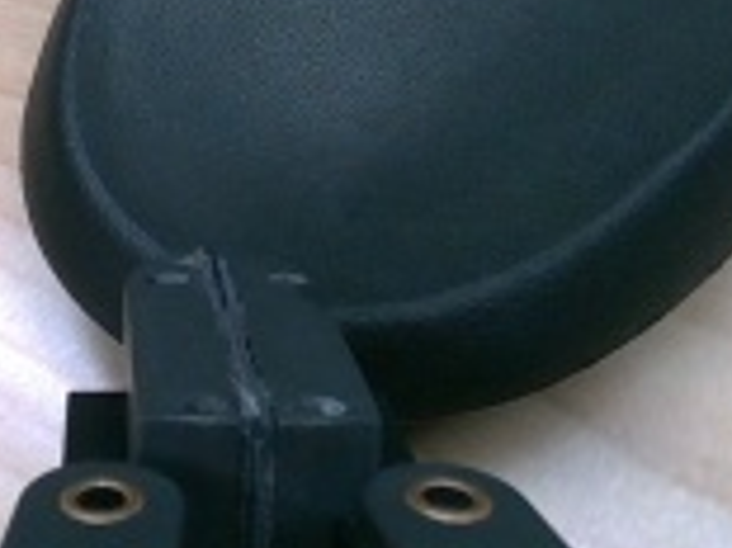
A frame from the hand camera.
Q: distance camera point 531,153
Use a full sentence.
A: From the viewpoint of this photo, point 531,153 is 9.9cm away.
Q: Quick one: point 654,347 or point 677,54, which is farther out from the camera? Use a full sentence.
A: Comparing point 677,54 with point 654,347, the object at greater depth is point 654,347.
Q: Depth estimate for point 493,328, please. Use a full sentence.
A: The camera sees point 493,328 at a depth of 9.5cm.
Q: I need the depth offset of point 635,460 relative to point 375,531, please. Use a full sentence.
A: The additional distance from the camera to point 635,460, beyond point 375,531, is 5.3cm.
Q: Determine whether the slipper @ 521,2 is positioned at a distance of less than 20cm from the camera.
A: Yes.
